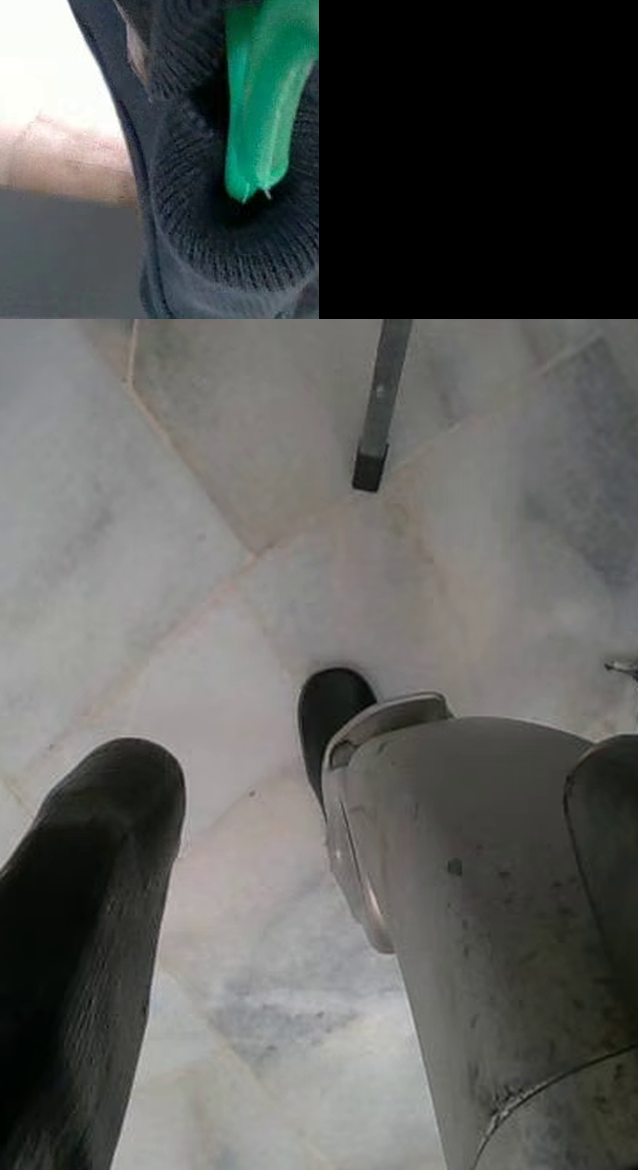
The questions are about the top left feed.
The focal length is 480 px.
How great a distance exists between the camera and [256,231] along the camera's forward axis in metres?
0.093

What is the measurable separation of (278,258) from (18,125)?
971 mm

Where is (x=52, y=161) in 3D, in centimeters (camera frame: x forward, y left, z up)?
(107.3, 22.8, -0.3)

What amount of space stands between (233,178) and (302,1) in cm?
3.7

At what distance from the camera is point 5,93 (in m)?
0.964

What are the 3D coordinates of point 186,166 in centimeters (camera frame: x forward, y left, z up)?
(8.7, -0.5, -0.1)

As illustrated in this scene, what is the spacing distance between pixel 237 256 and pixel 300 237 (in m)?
0.013

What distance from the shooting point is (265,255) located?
94mm

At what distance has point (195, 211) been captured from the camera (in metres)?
0.092

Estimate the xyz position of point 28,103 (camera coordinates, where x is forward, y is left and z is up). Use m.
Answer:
(0.979, 0.256, 0.112)

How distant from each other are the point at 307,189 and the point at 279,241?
0.012 meters

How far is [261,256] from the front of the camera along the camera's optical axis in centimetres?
9.4

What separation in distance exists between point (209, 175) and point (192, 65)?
22mm

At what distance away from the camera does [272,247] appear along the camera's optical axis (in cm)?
9.3

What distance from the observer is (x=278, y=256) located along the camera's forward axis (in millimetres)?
93

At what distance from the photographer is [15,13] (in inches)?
34.02

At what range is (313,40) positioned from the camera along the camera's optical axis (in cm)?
5.8

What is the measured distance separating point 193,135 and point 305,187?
0.079ft
